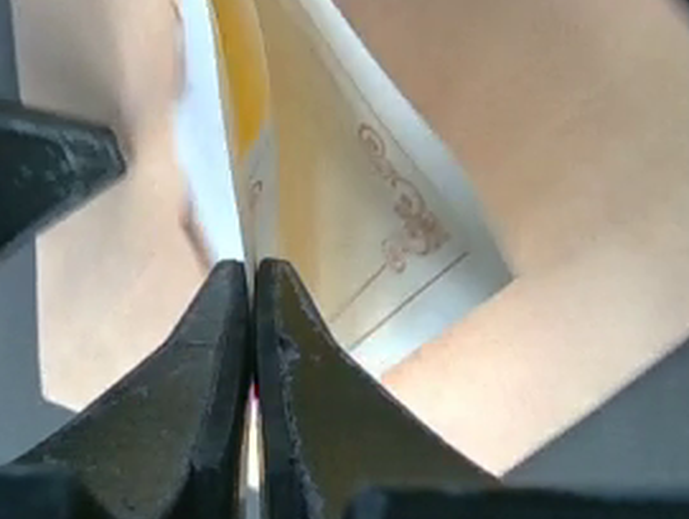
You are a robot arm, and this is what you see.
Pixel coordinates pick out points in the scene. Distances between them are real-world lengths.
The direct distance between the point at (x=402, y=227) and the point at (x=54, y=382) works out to 163mm.
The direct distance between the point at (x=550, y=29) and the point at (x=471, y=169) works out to 32mm.
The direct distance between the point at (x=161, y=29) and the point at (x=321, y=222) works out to 96mm.
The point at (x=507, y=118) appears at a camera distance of 195mm.
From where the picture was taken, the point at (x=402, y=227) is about 162mm away.
